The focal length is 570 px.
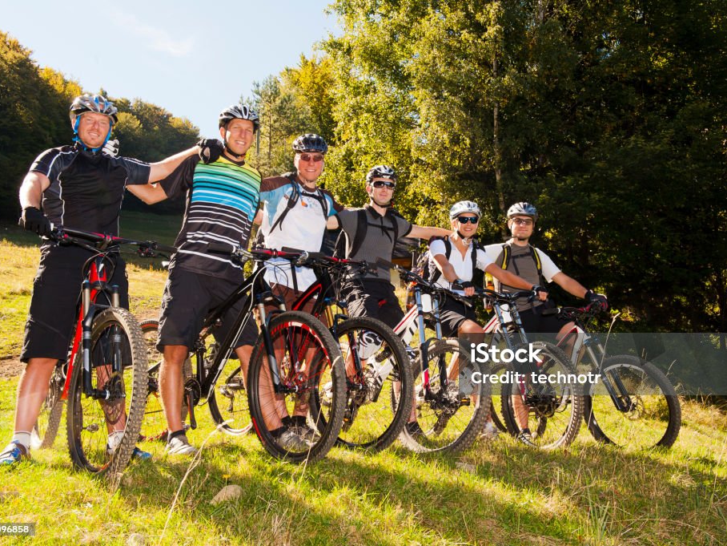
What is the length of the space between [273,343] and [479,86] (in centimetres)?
1457

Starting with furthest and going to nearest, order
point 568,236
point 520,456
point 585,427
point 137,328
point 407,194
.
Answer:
point 407,194 → point 568,236 → point 585,427 → point 520,456 → point 137,328

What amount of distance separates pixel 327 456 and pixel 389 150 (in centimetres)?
1930

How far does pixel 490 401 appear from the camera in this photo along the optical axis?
4.90 m

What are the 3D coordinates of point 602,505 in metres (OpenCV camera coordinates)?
(1.62, 1.57, 3.81)

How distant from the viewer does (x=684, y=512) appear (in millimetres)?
3968

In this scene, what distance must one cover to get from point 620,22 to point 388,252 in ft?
48.2

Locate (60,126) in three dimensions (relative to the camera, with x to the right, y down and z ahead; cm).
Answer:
(-2888, -1398, 5511)

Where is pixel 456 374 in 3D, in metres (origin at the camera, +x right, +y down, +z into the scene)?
(0.85, 0.93, 5.16)

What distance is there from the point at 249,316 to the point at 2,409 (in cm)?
449

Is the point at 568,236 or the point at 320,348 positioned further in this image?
the point at 568,236

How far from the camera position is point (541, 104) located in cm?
1705

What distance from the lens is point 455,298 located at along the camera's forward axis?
5572 mm

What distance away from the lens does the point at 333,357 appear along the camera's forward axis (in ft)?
13.0

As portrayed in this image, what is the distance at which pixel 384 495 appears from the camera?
12.4ft

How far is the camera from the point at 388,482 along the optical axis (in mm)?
4036

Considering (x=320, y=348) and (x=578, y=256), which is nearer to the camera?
(x=320, y=348)

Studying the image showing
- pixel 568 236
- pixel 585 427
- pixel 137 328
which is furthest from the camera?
pixel 568 236

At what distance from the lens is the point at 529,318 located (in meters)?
6.51

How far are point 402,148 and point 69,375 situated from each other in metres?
19.6

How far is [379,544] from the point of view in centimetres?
310

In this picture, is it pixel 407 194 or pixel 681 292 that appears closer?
pixel 681 292

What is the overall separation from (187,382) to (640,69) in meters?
16.7
